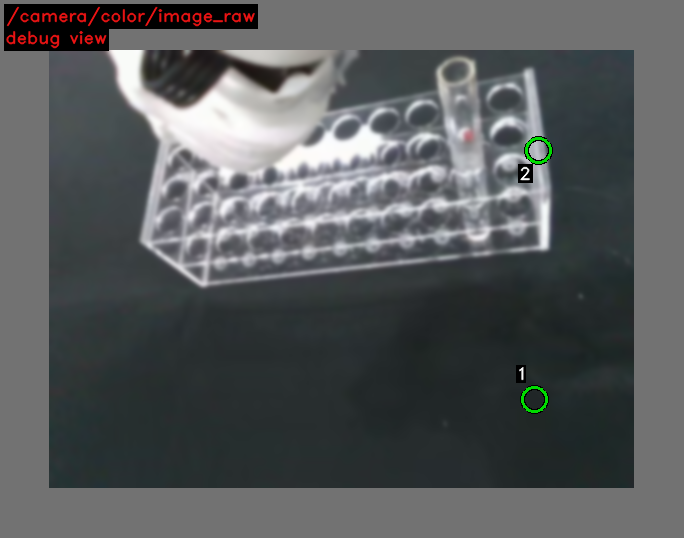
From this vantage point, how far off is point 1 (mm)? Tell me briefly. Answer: From the lens, point 1 is about 315 mm away.
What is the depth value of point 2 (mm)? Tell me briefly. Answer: Point 2 is at a depth of 298 mm.
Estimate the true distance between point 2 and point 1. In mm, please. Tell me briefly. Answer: Between point 2 and point 1, the distance is 137 mm.
